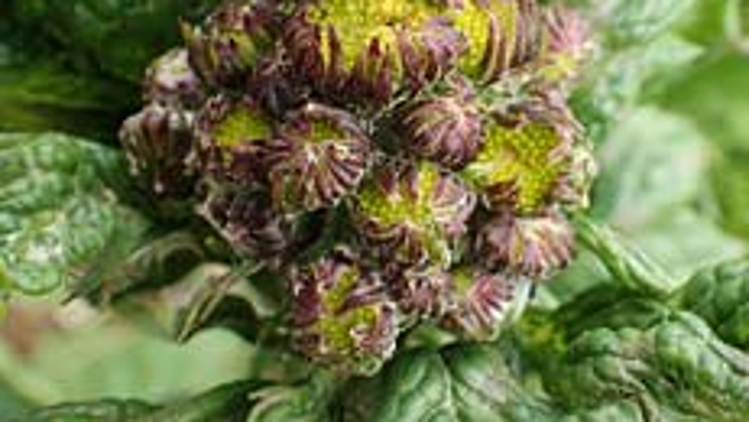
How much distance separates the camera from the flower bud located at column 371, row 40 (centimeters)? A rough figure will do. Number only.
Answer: 23
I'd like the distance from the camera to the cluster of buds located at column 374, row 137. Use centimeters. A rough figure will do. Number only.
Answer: 23
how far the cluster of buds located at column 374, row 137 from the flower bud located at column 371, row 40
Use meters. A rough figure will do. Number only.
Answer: 0.01
